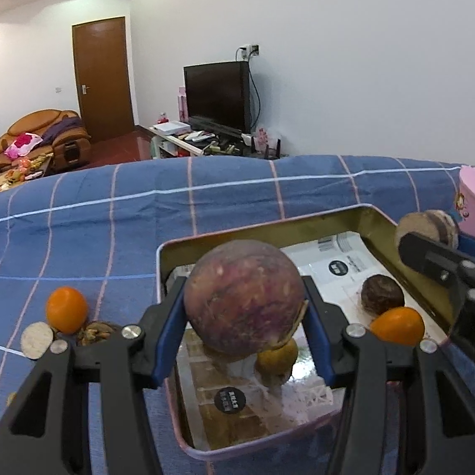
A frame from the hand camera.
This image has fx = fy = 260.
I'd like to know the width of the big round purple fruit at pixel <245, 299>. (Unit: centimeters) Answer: I'd put it at 4.6 centimeters.
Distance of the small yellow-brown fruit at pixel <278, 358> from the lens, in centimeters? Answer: The camera is 13.5 centimeters from the small yellow-brown fruit at pixel <278, 358>.
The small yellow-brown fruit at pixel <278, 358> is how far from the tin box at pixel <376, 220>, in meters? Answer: About 0.161 meters apart.
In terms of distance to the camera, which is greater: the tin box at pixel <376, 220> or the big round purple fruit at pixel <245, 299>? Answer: My answer is the tin box.
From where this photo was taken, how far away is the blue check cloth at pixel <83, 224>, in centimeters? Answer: I'd say 24.4 centimeters.
